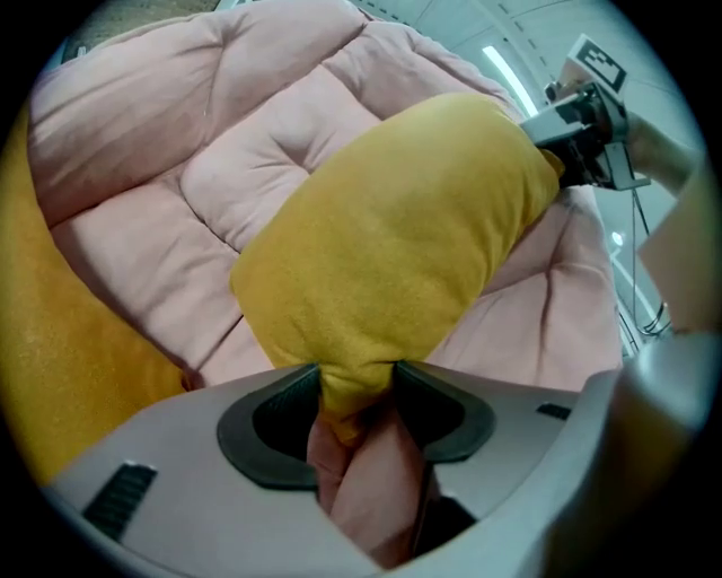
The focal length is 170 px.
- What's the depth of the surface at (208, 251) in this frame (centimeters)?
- 15.8 cm
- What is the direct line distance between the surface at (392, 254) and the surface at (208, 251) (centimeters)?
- 20.5 cm
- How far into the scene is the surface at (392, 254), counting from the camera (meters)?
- 0.084 m
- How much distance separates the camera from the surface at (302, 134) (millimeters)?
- 171 mm
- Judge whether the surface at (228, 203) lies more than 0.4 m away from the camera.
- No
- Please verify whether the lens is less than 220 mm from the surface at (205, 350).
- Yes
